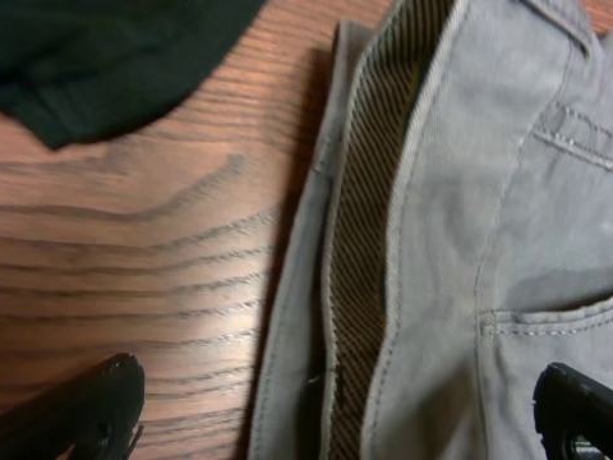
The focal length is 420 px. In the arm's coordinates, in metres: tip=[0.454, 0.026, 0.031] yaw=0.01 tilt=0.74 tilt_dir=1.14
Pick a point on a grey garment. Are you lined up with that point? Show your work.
Grey garment: at (285, 438)
Spot straight below the gripper: (296, 360)
Offset right in the picture ≈ -0.002 m
Offset up in the picture ≈ -0.023 m
Picture right, in the arm's axes = (cos(yaw), sin(yaw)) = (cos(0.01), sin(0.01)) = (1.000, 0.010)
Picture up, in the arm's axes = (-sin(yaw), cos(yaw)) = (-0.010, 1.000)
Move = offset right · picture right + offset up · picture up = -0.002 · (1.000, 0.010) + (-0.023) · (-0.010, 1.000) = (-0.002, -0.023) m
New position = tip + move = (0.454, 0.026) + (-0.002, -0.023) = (0.452, 0.003) m
Length of the move = √((-0.002)² + (-0.023)²) = 0.023 m
Lined up (within 0.02 m)? 0.023 ≥ 0.02, so no
